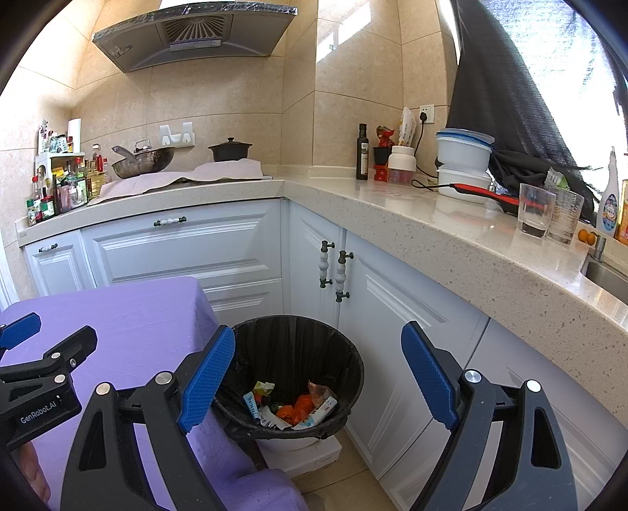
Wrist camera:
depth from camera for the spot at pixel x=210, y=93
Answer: Approximately 96.3 cm.
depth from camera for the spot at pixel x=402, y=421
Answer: Approximately 36.5 cm.
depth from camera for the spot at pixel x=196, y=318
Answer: Approximately 37.0 cm.
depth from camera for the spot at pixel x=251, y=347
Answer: Approximately 46.6 cm.
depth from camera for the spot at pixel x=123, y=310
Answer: Approximately 35.0 cm.
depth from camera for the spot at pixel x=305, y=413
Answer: Approximately 41.8 cm.
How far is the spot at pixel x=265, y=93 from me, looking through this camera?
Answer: Approximately 107.7 cm.
